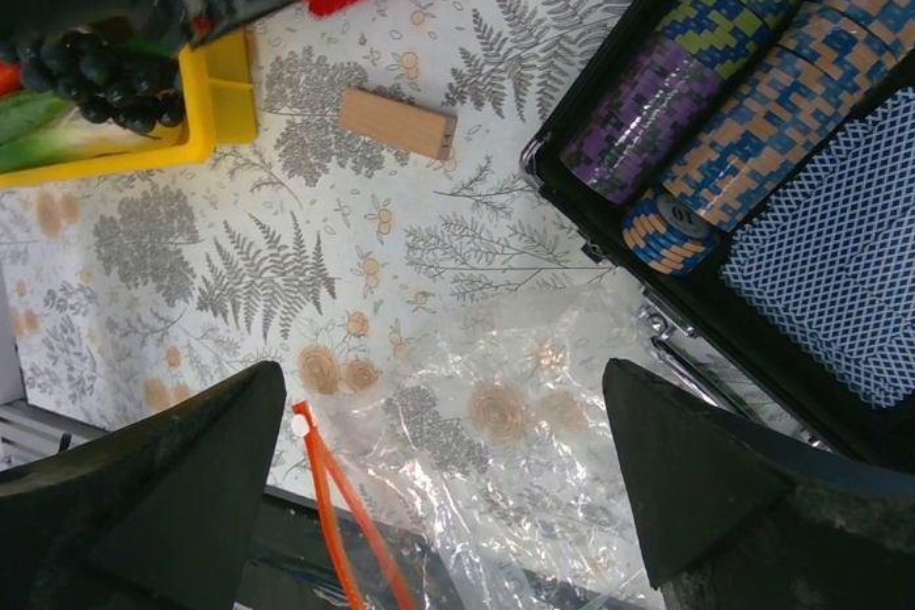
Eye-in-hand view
Left/right offset of the green vegetable at x=25, y=110 with respect to the end effector, in cm? Round it.
Answer: The lateral offset of the green vegetable at x=25, y=110 from the gripper fingertips is 29 cm left.
Left/right offset of the yellow tray at x=214, y=64 with respect to the end effector, in cm? Round it.
Answer: The lateral offset of the yellow tray at x=214, y=64 from the gripper fingertips is 15 cm left.
If we only count the gripper's forward direction, how far is the yellow tray at x=214, y=64 from the fingertips, in cm? Round it.
Answer: The gripper's remaining advance to be level with the yellow tray at x=214, y=64 is 27 cm.
How far forward, along the gripper's axis, is the green vegetable at x=25, y=110 from the tips of the jaws, in cm? Round it.
Answer: The gripper's remaining advance to be level with the green vegetable at x=25, y=110 is 27 cm.
